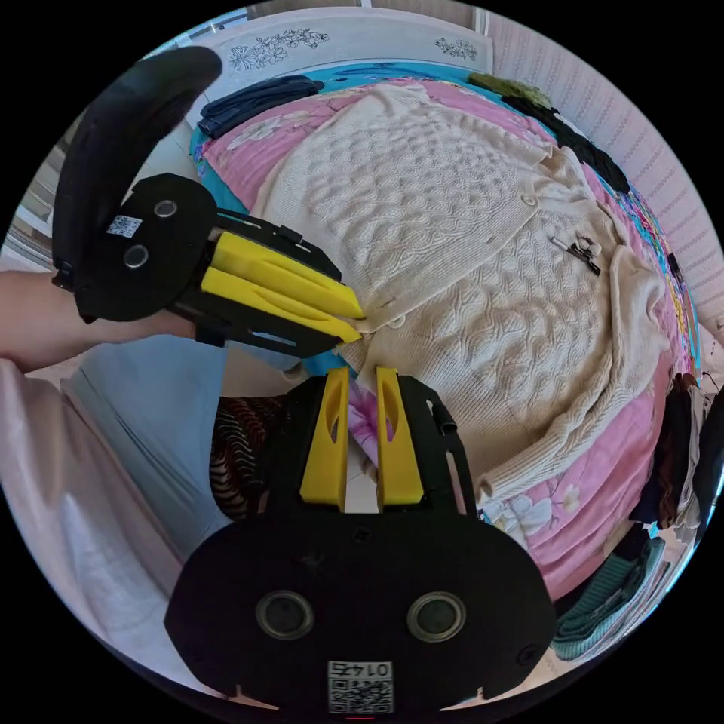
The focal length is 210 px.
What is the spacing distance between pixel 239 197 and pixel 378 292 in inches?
10.71

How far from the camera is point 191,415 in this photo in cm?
17.6

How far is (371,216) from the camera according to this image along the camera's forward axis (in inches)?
6.26

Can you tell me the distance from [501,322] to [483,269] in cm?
4.7

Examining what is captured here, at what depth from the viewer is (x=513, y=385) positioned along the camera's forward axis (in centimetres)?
13.5

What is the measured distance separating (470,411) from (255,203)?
0.308 metres

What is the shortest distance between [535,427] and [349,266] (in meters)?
0.199

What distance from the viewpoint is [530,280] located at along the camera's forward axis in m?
0.145

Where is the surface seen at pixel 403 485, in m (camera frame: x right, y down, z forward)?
(0.012, 0.036, 0.062)

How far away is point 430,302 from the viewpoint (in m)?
0.147

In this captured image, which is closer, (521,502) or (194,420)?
(521,502)

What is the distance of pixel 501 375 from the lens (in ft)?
0.448

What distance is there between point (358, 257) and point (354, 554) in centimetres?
18.2

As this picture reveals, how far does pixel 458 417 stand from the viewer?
0.144m

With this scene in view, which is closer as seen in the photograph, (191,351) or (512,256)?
(512,256)

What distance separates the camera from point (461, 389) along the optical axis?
14.2 centimetres

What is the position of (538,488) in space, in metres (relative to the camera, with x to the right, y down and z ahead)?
(0.156, 0.103, 0.133)

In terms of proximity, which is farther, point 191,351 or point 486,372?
point 191,351

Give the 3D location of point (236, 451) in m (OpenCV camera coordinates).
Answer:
(-0.186, 0.116, 0.266)

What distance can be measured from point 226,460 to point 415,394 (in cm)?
28.2

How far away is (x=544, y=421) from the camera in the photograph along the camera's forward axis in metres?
0.130
